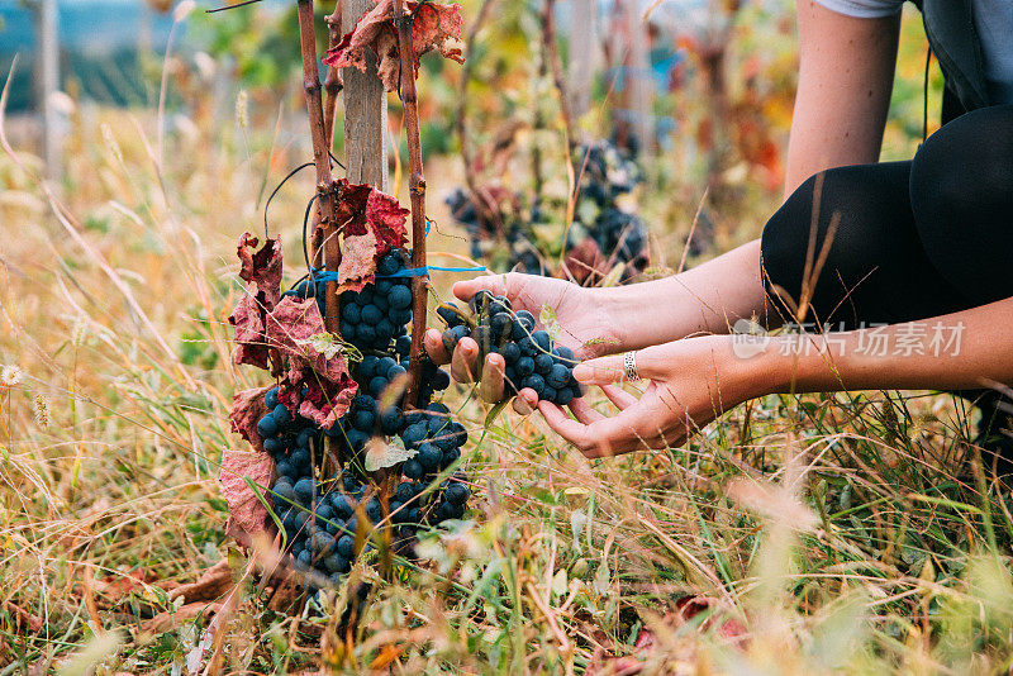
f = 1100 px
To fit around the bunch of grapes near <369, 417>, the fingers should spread 159 mm.
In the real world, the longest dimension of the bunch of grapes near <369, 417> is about 265 mm.
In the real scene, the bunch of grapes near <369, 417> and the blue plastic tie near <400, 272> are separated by 116 mm, point to point.
